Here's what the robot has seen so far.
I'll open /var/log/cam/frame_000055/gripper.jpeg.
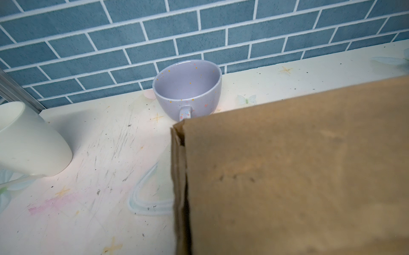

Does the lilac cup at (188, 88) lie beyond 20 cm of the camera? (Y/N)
Y
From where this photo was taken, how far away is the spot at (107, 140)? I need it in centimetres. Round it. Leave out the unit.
29
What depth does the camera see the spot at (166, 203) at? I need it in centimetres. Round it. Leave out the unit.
20
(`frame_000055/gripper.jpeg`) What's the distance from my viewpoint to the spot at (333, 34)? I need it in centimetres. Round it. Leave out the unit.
37
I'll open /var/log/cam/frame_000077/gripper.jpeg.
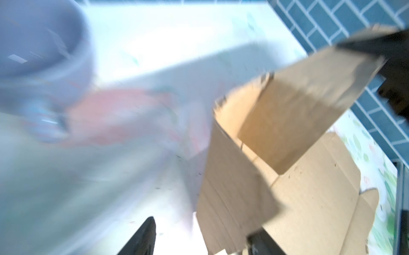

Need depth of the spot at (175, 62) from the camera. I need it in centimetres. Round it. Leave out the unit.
27
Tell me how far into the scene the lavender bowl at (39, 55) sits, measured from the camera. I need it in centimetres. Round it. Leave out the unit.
17
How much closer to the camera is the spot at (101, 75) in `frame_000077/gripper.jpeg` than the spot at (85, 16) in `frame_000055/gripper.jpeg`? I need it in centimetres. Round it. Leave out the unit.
9
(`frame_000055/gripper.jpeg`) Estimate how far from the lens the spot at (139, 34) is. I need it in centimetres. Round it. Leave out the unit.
33
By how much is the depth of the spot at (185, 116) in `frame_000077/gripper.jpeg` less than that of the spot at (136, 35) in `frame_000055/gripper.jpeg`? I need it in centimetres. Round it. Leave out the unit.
10
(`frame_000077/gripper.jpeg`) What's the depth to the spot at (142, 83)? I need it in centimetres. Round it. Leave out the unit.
23
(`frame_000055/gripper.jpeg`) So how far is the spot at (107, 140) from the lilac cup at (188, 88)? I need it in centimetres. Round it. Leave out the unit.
19
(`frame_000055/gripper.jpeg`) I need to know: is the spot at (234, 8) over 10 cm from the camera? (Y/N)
Y
